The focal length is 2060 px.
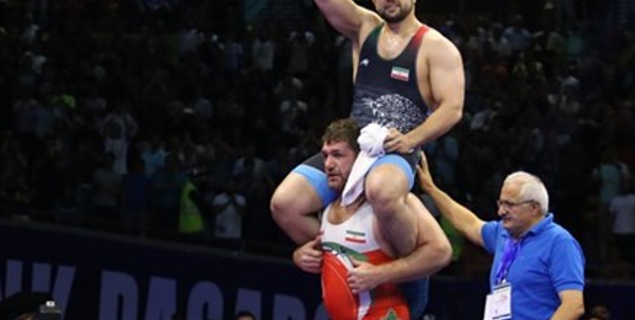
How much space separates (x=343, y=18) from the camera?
32.5 ft

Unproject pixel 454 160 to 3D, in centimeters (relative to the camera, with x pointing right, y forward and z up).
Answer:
(143, 2166, -1)

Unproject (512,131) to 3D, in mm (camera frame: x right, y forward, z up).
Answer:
(2074, 21990, 302)

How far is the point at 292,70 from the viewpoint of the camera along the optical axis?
2414 centimetres

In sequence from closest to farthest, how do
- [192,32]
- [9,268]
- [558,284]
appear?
[558,284] < [9,268] < [192,32]

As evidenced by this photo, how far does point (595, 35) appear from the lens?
24.3 meters

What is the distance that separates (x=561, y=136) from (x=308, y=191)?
12815 mm

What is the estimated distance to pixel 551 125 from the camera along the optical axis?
73.0 feet

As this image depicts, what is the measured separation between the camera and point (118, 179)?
21.3 m

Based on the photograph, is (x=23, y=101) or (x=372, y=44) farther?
(x=23, y=101)

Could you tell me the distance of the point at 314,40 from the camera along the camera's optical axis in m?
24.5

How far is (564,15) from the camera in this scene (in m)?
25.0

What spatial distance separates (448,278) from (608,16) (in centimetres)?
546

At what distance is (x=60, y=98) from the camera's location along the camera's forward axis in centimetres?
2255

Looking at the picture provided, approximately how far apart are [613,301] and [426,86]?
1101 centimetres

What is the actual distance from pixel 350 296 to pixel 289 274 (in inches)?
450

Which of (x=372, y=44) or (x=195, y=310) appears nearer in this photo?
(x=372, y=44)

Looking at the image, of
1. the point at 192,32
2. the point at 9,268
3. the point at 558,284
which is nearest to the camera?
the point at 558,284

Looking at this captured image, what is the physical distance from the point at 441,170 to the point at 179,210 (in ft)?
9.04

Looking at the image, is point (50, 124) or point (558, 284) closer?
point (558, 284)

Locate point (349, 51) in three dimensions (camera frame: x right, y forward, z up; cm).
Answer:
(37, 2405, 126)

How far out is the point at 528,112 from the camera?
73.7 ft

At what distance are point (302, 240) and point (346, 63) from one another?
45.7 feet
